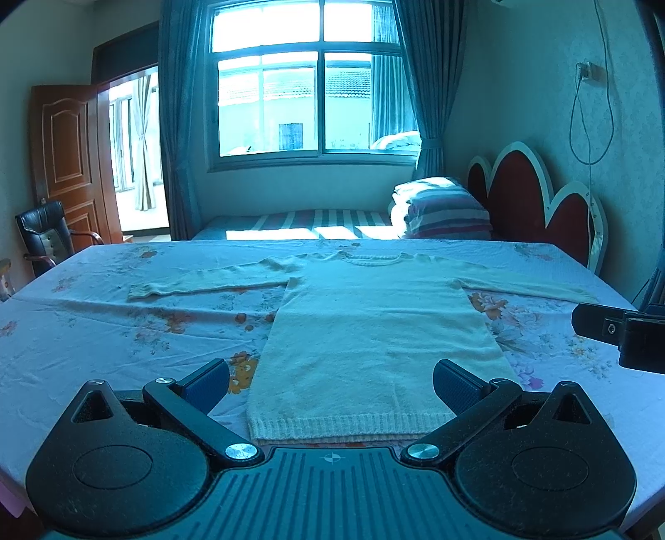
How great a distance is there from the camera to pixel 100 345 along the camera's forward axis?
1.520 feet

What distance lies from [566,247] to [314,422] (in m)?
1.333

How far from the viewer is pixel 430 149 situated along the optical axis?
2.006 m

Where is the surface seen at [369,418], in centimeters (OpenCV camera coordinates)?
(4.2, 15.7, 35.0)

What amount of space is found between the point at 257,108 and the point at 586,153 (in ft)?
7.173

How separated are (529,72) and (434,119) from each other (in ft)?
2.756

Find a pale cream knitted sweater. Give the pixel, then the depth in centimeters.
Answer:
(374, 328), 52.3 centimeters

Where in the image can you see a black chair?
(46, 233)

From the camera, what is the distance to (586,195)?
0.921m

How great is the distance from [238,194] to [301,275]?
173.4cm

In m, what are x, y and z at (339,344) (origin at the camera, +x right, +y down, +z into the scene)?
(0.007, 0.090, 0.485)

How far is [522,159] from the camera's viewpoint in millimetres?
1363

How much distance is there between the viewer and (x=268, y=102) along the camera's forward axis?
205.2 cm

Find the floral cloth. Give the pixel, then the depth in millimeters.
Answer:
(104,332), 498 millimeters

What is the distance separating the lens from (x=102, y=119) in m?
1.839

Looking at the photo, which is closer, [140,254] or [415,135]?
[140,254]

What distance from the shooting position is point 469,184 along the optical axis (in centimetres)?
208.5

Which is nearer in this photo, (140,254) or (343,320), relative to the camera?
(343,320)

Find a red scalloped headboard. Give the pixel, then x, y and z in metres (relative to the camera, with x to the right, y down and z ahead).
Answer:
(536, 204), at (1.023, -0.420, 1.298)

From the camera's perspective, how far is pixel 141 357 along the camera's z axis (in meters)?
0.448
